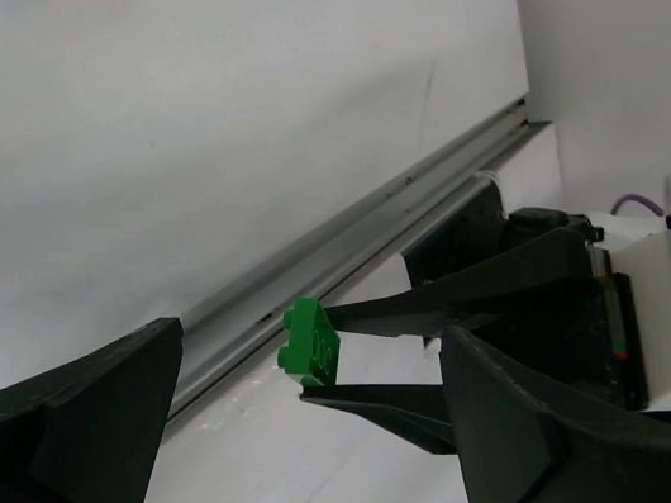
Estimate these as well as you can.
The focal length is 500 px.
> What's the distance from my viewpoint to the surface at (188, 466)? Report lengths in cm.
Maybe 34 cm.
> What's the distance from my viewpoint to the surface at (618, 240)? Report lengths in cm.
Maybe 43 cm.
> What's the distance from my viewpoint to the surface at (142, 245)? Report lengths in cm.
Maybe 31 cm.
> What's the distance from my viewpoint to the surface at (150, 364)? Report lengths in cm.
Maybe 12 cm.
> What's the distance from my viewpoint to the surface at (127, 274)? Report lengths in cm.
Maybe 31 cm.
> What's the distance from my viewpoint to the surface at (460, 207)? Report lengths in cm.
Maybe 56 cm.
